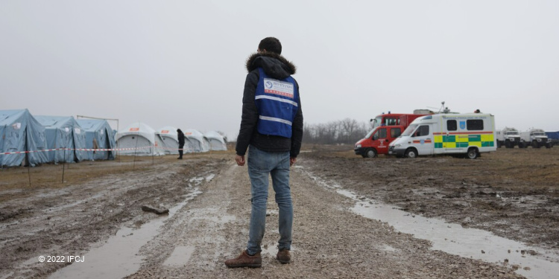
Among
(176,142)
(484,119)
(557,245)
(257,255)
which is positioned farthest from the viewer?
(176,142)

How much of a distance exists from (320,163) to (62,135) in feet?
51.5

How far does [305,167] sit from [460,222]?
539 inches

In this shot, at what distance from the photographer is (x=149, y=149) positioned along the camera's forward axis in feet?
107

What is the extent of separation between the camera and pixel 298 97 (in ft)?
11.6

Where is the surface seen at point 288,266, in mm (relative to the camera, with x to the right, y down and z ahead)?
(77, 1138, 3223)

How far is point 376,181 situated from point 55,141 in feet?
62.6

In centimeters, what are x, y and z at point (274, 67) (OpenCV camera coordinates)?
(-4, -67, 332)

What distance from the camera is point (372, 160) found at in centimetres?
2047

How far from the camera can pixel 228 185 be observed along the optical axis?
10.3 m

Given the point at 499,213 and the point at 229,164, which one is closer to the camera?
the point at 499,213

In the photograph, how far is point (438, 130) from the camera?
20.1 meters

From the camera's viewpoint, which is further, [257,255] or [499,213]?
[499,213]

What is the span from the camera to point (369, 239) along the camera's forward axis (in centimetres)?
427

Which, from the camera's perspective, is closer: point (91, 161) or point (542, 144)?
point (91, 161)

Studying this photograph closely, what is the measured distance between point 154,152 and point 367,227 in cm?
3112

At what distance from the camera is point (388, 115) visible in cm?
2553

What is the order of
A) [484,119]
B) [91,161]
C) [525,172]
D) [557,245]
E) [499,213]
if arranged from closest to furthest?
[557,245] < [499,213] < [525,172] < [484,119] < [91,161]

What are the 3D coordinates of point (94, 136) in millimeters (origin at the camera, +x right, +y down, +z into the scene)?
(-13266, -214, 25844)

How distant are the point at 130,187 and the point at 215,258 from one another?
23.5 ft

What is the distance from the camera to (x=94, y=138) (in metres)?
25.8

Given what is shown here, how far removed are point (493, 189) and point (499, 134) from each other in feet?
149

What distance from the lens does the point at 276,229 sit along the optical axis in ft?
15.6
